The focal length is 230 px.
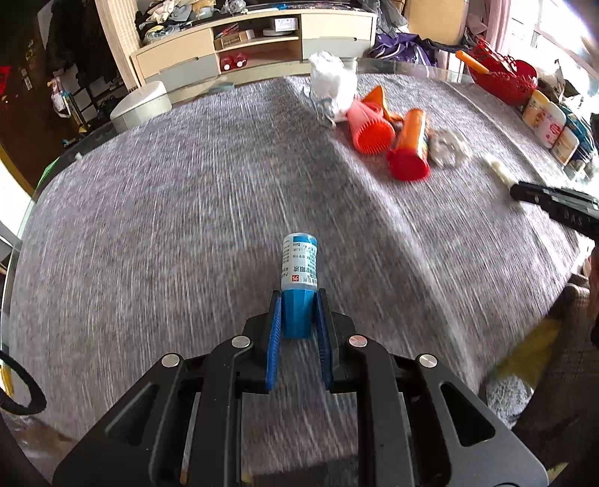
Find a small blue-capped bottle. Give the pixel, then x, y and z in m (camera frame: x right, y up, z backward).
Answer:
(298, 268), at (-0.001, -0.014, -0.117)

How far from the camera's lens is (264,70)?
1.102m

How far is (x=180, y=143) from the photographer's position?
20.8 cm

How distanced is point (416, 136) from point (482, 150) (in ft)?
0.428

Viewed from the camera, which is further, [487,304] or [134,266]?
[134,266]

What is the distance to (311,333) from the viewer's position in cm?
11.5

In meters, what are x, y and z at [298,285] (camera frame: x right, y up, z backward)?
(-0.001, -0.022, -0.112)

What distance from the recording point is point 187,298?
127 millimetres

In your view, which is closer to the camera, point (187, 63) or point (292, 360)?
point (292, 360)

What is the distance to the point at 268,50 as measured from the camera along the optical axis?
1.117m

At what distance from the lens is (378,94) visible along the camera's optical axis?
19.3cm

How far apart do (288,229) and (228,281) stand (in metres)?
0.050

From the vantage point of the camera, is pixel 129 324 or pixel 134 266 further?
pixel 134 266

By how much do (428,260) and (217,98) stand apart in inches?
12.27

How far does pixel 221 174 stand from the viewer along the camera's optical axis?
0.587ft

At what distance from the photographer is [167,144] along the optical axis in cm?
21.1

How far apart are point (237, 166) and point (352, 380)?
6.87 inches

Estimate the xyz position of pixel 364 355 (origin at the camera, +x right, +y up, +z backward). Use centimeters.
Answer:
(2.1, -3.8, -6.8)
